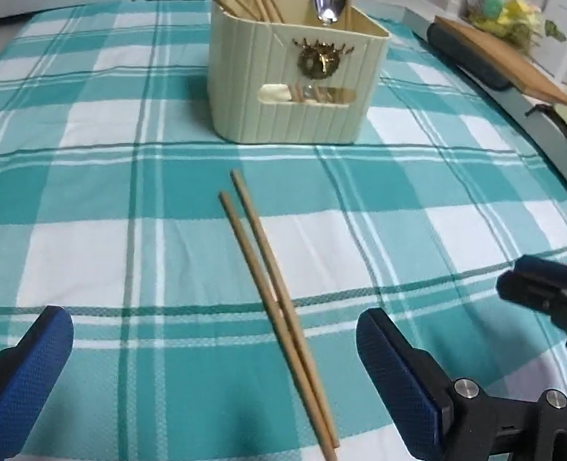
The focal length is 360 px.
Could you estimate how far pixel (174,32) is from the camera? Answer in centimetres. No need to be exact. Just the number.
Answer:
51
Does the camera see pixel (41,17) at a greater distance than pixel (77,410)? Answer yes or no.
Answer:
yes
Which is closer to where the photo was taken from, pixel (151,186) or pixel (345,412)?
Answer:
pixel (345,412)
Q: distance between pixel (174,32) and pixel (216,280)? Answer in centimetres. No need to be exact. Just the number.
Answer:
46
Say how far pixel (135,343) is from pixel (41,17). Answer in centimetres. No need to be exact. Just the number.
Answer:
70
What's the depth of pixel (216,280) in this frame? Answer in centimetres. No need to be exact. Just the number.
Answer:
24
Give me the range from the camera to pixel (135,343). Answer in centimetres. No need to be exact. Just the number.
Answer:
20
